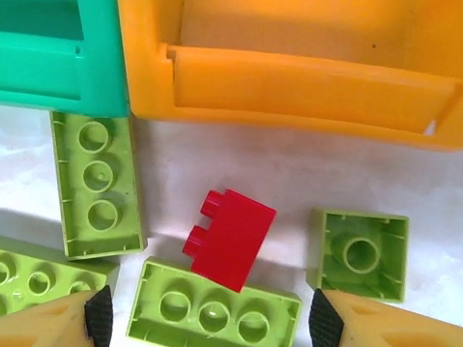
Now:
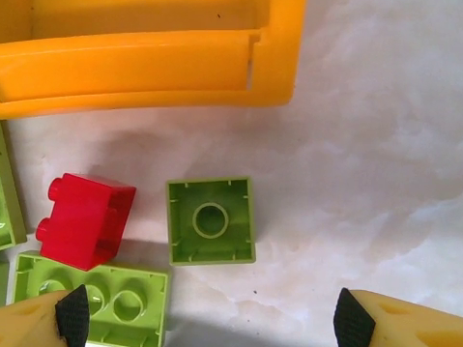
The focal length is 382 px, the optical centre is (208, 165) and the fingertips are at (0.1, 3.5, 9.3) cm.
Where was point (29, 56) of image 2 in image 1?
[224, 66]
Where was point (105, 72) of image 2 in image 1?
[292, 94]
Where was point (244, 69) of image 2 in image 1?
[434, 114]
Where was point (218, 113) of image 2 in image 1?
[364, 145]
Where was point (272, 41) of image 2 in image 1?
out of view
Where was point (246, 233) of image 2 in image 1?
[396, 273]
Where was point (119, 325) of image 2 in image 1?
[239, 345]
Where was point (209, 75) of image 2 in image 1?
[398, 115]
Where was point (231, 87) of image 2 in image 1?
[412, 129]
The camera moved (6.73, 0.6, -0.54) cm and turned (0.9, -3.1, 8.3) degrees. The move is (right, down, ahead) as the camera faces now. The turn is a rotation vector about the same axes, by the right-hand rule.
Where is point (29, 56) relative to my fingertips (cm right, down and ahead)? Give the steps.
In image 1: (224, 66)
Lens distortion: small
Corrected for the turn = (224, 66) rotated by (-0.9, 3.1, -8.3) degrees = (231, 69)
Parallax in x = 231 - 29 = 202 px
Pixels from centre = 231 - 208 = 23 px
Depth = (focal length * move right - pixels from centre * move ahead) / parallax = (382 * 6.73 - 23 * (-0.54)) / 202 = (2570.86 - (-12.42)) / 202 = 2583.28 / 202 = 12.8 cm
Right of the camera = (x - centre x) * depth / focal length = (29 - 208) * 12.8 / 382 = -6.0 cm
Down from the camera = (y - centre y) * depth / focal length = (56 - 165) * 12.8 / 382 = -3.7 cm
Offset = (right, down, depth) - fingertips = (-6.0, -3.7, 12.8) - (0.1, 3.5, 9.3) = (-6.1, -7.2, 3.5) cm
Between the fingers? no
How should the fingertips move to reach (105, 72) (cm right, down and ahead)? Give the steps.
In image 1: (292, 94)
Lens distortion: small
Corrected for the turn = (292, 94) rotated by (-0.9, 3.1, -8.3) degrees = (303, 86)
Parallax in x = 303 - 105 = 198 px
Pixels from centre = 303 - 208 = 95 px
Depth = (focal length * move right - pixels from centre * move ahead) / parallax = (382 * 6.73 - 95 * (-0.54)) / 198 = (2570.86 - (-51.3)) / 198 = 2622.16 / 198 = 13.2 cm
Right of the camera = (x - centre x) * depth / focal length = (105 - 208) * 13.2 / 382 = -3.6 cm
Down from the camera = (y - centre y) * depth / focal length = (72 - 165) * 13.2 / 382 = -3.2 cm
Offset = (right, down, depth) - fingertips = (-3.6, -3.2, 13.2) - (0.1, 3.5, 9.3) = (-3.7, -6.7, 3.9) cm
Between the fingers? no
